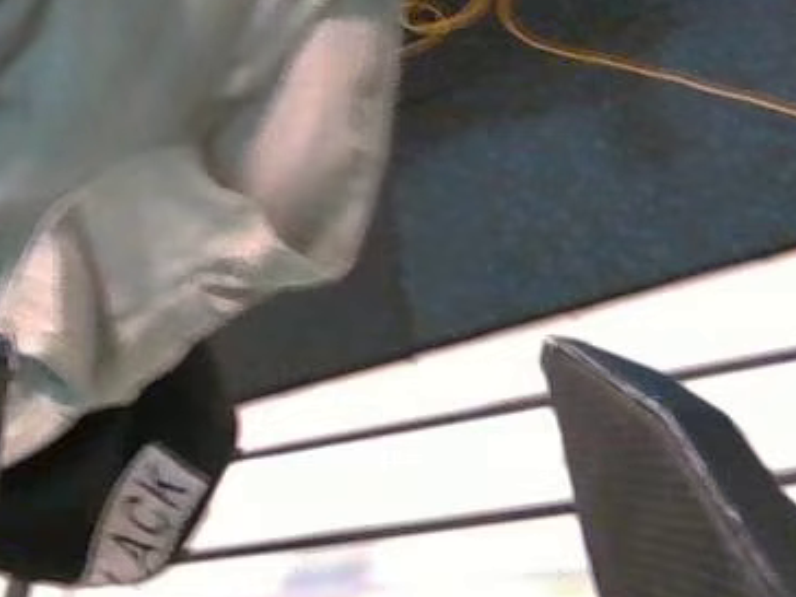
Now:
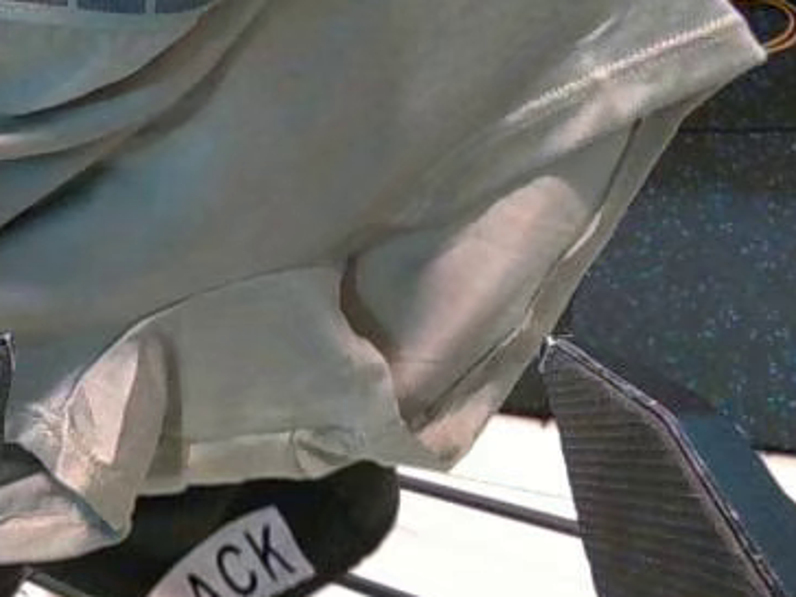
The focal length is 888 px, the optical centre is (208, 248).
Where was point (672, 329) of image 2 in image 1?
[481, 245]
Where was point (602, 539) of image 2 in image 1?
on the gripper
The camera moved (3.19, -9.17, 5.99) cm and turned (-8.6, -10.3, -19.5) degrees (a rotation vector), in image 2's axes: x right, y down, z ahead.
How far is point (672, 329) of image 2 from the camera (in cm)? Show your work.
Match in image 1: (481, 245)
Lens distortion: small
Without the rotation = (481, 245) rotated by (8.6, 10.3, 19.5) degrees = (674, 235)
Disparity in y = 235 - 329 = -94 px
Pixels from centre = 235 - 248 = -13 px
Depth = (focal length × move down - pixels from centre × move ahead) / disparity = (888 × (-9.17) - (-13) × 5.99) / (-94) = (-8142.96 - (-77.87)) / (-94) = -8065.09 / (-94) = 85.8 cm
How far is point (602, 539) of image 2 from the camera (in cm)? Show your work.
Match in image 1: it moves with the camera, so can't triangulate
Depth by eye ≈ 9.9 cm
